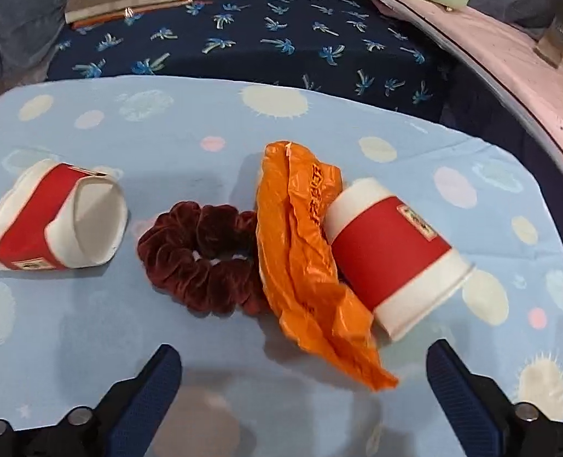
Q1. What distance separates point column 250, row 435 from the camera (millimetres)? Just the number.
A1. 144

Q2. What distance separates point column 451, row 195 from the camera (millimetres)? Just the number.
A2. 265

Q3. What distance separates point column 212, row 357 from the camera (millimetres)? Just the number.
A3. 165

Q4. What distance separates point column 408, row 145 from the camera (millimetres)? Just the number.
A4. 293

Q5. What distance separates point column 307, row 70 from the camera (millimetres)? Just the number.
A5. 467

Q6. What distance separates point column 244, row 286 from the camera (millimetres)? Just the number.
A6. 166

